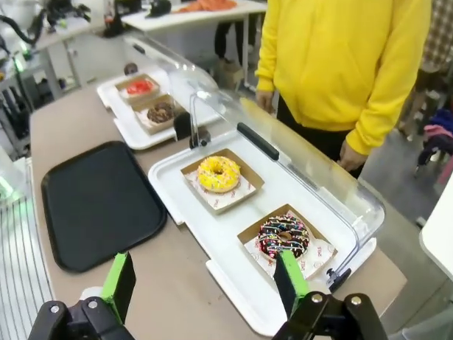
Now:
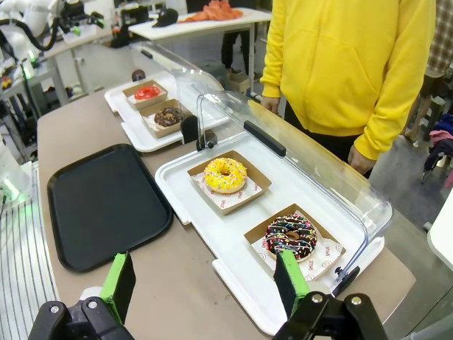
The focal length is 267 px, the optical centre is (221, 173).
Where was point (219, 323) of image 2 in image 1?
[213, 323]
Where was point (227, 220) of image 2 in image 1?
[221, 220]
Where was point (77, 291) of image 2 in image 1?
[76, 291]
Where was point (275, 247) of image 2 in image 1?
[268, 248]
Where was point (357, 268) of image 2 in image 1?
[349, 269]
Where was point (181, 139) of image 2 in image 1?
[174, 135]
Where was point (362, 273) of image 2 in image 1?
[354, 274]
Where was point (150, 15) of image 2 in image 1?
[143, 6]
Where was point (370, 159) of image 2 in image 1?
[361, 154]
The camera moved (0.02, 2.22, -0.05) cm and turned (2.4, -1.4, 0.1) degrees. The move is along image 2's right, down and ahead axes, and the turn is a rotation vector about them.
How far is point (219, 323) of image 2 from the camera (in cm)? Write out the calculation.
In image 1: (213, 323)
Lens distortion: too large to triangulate
Depth ≈ 38.2 cm
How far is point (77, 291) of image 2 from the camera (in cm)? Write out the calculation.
In image 1: (76, 291)
Lens distortion: too large to triangulate
Depth ≈ 41.5 cm
